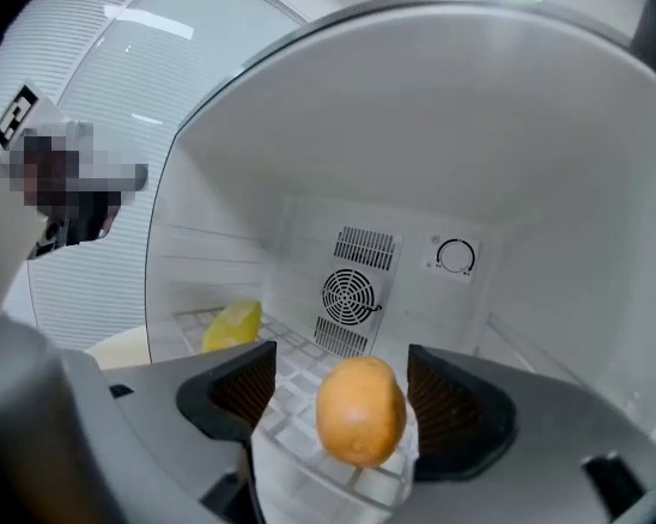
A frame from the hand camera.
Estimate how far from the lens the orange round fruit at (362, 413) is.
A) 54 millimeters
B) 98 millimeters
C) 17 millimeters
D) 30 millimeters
B
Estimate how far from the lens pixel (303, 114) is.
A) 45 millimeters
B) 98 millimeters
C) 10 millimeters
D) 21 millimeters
B
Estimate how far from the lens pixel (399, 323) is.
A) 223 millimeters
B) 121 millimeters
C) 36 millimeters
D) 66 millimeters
A
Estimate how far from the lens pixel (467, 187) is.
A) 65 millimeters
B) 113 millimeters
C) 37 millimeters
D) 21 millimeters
B
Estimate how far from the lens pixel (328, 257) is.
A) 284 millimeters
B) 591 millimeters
A
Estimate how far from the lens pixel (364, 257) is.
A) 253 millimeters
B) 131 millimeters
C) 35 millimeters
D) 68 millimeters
A
